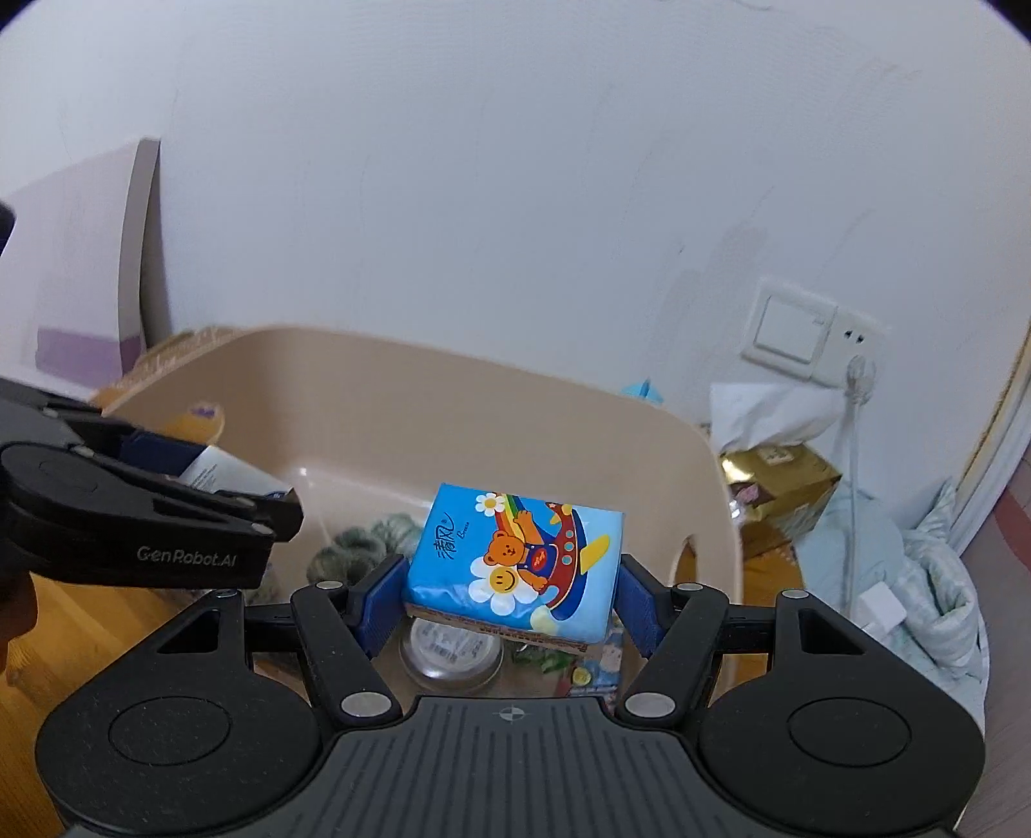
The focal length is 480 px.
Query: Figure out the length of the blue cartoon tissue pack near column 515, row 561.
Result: 56 millimeters
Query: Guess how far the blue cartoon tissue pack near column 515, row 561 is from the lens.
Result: 131 millimeters
